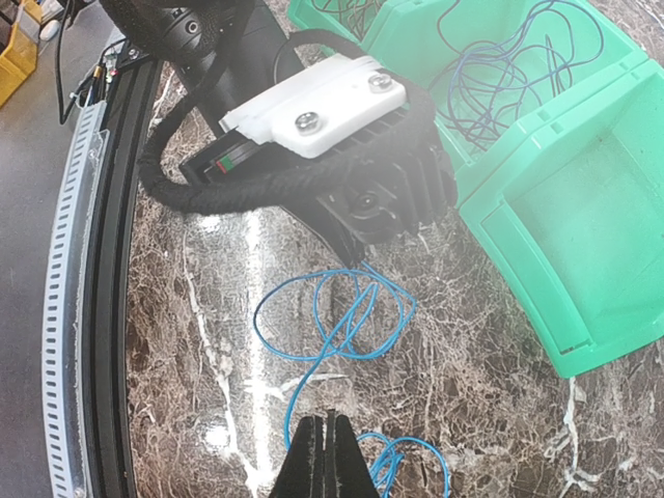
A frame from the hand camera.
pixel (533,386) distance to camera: 18.8 cm
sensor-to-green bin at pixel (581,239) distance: 20.1 cm
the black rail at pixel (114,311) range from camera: 26.8 cm
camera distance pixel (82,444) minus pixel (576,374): 8.6 cm
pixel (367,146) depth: 7.7 cm
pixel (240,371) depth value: 23.2 cm
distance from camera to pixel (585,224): 20.3 cm
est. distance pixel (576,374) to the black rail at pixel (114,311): 33.9 cm
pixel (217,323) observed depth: 24.5 cm
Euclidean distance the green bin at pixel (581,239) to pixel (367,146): 21.0 cm
